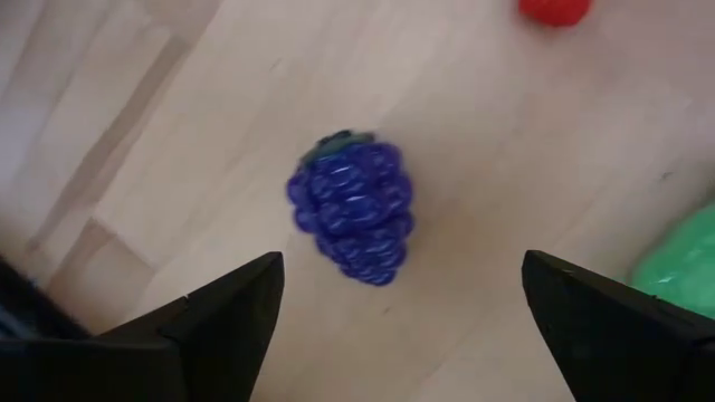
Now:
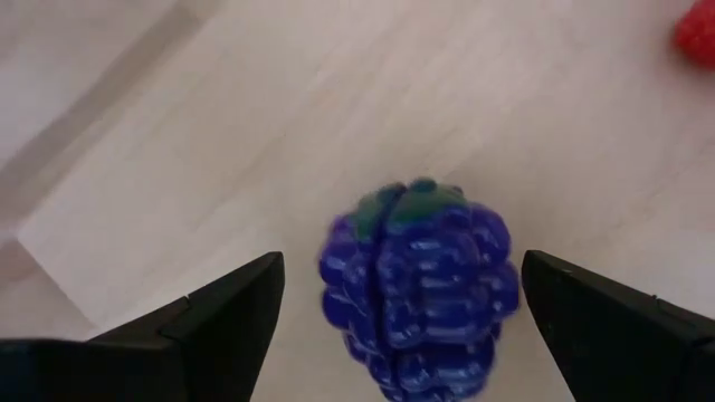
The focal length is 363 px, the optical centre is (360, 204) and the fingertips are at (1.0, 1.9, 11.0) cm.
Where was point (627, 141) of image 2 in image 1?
[498, 85]
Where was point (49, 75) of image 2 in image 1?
[93, 102]
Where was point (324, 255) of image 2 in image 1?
[287, 188]
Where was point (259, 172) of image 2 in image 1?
[249, 141]
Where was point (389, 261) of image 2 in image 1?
[319, 180]
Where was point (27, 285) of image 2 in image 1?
[104, 250]
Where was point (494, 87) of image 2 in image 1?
[402, 56]
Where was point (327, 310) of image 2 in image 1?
[300, 224]
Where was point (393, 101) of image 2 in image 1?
[335, 74]
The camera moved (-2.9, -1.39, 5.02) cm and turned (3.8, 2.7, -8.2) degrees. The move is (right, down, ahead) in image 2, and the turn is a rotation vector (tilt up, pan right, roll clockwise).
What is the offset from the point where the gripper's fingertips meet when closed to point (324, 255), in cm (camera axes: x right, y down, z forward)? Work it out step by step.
Match in image 1: (287, 188)
Lens distortion: small
Without the rotation = (287, 188) rotated by (-3.8, -2.7, 8.2) degrees = (271, 200)
Disparity in y = 200 - 255 = -55 px
Pixels from centre = 200 - 204 = -4 px
Depth = (focal length * move down - pixels from centre * move ahead) / disparity = (363 * (-1.39) - (-4) * 5.02) / (-55) = (-504.57 - (-20.08)) / (-55) = -484.49 / (-55) = 8.8 cm
Right of the camera = (x - centre x) * depth / focal length = (324 - 360) * 8.8 / 363 = -0.9 cm
Down from the camera = (y - centre y) * depth / focal length = (255 - 204) * 8.8 / 363 = 1.2 cm
Offset = (right, down, depth) - fingertips = (-0.9, 1.2, 8.8) - (1.0, 1.9, 11.0) = (-1.9, -0.7, -2.2) cm
Between the fingers? maybe
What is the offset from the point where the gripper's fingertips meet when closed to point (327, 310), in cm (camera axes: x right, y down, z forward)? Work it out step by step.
Match in image 1: (300, 224)
Lens distortion: small
Without the rotation = (300, 224) rotated by (-3.8, -2.7, 8.2) degrees = (278, 238)
Disparity in y = 238 - 310 = -72 px
Pixels from centre = 238 - 204 = 34 px
Depth = (focal length * move down - pixels from centre * move ahead) / disparity = (363 * (-1.39) - 34 * 5.02) / (-72) = (-504.57 - 170.68) / (-72) = -675.25 / (-72) = 9.4 cm
Right of the camera = (x - centre x) * depth / focal length = (327 - 360) * 9.4 / 363 = -0.9 cm
Down from the camera = (y - centre y) * depth / focal length = (310 - 204) * 9.4 / 363 = 2.7 cm
Offset = (right, down, depth) - fingertips = (-0.9, 2.7, 9.4) - (1.0, 1.9, 11.0) = (-1.9, 0.8, -1.6) cm
Between the fingers? yes
